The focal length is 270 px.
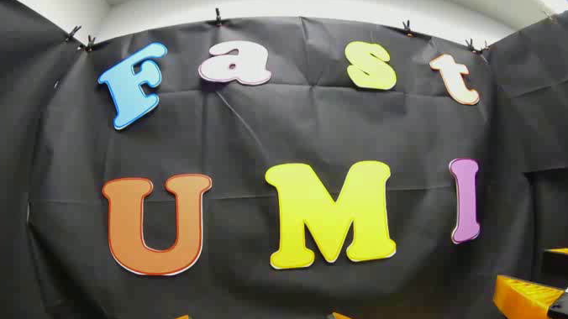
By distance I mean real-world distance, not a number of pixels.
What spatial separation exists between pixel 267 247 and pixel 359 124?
479mm

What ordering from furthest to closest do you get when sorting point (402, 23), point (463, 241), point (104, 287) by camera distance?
1. point (402, 23)
2. point (463, 241)
3. point (104, 287)

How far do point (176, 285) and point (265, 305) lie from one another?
0.25 meters

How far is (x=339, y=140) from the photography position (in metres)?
0.76

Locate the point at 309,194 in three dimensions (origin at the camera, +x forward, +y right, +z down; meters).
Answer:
(0.702, 0.068, 0.103)

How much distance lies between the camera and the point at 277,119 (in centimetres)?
75.5

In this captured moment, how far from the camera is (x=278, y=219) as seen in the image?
0.68 meters

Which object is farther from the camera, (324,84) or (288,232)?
(324,84)

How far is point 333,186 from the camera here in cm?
71.6

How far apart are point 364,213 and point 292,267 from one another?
25.5 centimetres

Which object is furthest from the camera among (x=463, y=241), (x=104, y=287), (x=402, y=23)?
(x=402, y=23)

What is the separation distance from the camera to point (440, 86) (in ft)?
2.90

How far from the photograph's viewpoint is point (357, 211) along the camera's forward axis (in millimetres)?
700

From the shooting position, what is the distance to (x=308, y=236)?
26.52 inches

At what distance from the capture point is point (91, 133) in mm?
693

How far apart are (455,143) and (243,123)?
0.72 m

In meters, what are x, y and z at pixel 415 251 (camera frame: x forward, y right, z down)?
(0.687, 0.398, 0.289)

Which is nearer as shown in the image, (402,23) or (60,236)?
(60,236)

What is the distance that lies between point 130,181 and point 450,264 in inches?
40.43

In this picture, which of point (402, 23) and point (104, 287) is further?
point (402, 23)

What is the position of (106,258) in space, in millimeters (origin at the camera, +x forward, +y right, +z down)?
(584, -501, 294)

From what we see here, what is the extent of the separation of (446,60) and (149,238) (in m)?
1.31

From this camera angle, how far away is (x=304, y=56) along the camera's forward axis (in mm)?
844
